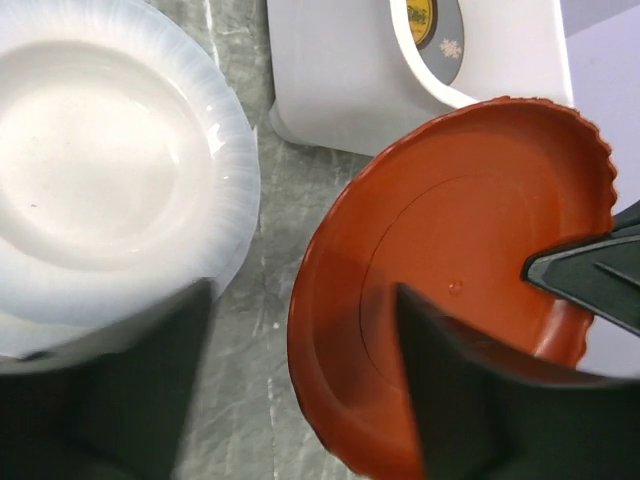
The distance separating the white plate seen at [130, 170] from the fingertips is 15.9 cm.
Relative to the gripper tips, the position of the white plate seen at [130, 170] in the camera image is higher.
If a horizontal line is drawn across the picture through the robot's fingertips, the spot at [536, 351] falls below it.
